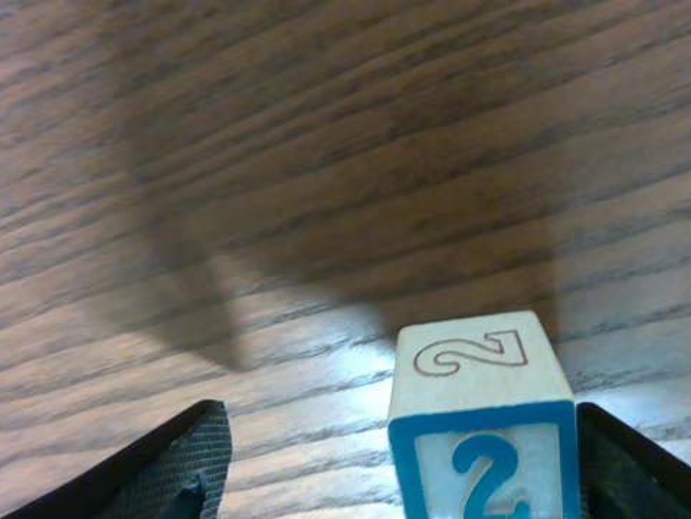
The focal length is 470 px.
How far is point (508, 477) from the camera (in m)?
0.07
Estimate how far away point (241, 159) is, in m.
0.09
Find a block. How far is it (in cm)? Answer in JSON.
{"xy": [481, 427], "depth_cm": 7.3}
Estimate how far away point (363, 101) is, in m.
0.09
